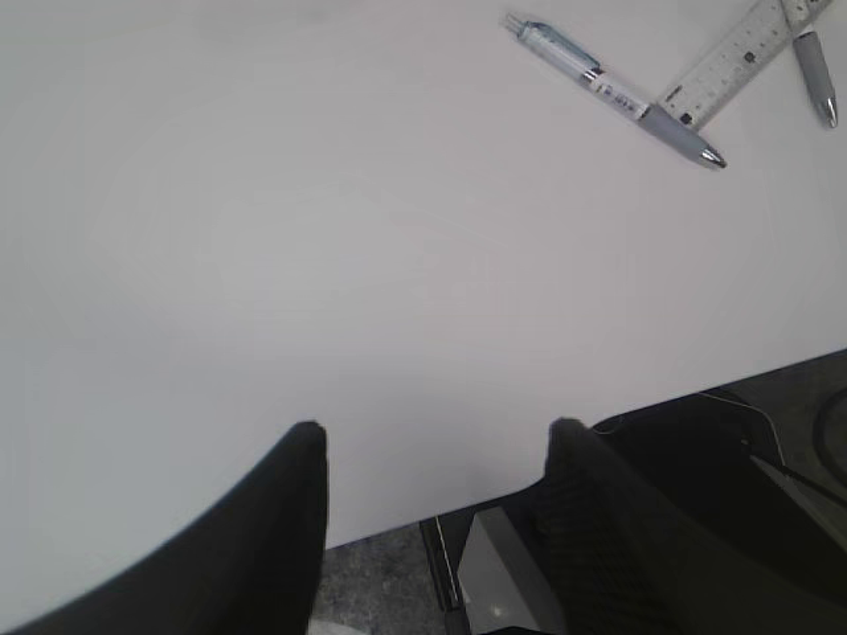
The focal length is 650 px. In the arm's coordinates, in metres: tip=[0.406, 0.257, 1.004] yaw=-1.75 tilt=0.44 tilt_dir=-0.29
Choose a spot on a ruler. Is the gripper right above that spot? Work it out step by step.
Ruler: pixel (704, 89)
Where the gripper would land: (407, 383)
Error right in the picture ≈ 0.169 m
Error up in the picture ≈ 0.169 m
Picture right, in the arm's axes = (cos(yaw), sin(yaw)) = (cos(-1.75), sin(-1.75)) = (-0.178, -0.984)
Picture up, in the arm's axes = (-sin(yaw), cos(yaw)) = (0.984, -0.178)
Move = error right × picture right + error up × picture up = 0.169 × (-0.178, -0.984) + 0.169 × (0.984, -0.178) = (0.136, -0.196) m
Target = tip + move = (0.406, 0.257) + (0.136, -0.196) = (0.542, 0.061) m
Distance to move = √(0.136² + (-0.196)²) = 0.239 m
Lined up (within 0.02 m)? 0.239 ≥ 0.02, so no
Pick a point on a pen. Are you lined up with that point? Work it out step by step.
Pen: pixel (536, 36)
Where the gripper would land: (407, 383)
Error right in the picture ≈ 0.071 m
Error up in the picture ≈ 0.194 m
Picture right, in the arm's axes = (cos(yaw), sin(yaw)) = (cos(-1.75), sin(-1.75)) = (-0.178, -0.984)
Picture up, in the arm's axes = (-sin(yaw), cos(yaw)) = (0.984, -0.178)
Move = error right × picture right + error up × picture up = 0.071 × (-0.178, -0.984) + 0.194 × (0.984, -0.178) = (0.178, -0.104) m
Target = tip + move = (0.406, 0.257) + (0.178, -0.104) = (0.584, 0.153) m
Distance to move = √(0.178² + (-0.104)²) = 0.206 m
Lined up (within 0.02 m)? 0.206 ≥ 0.02, so no
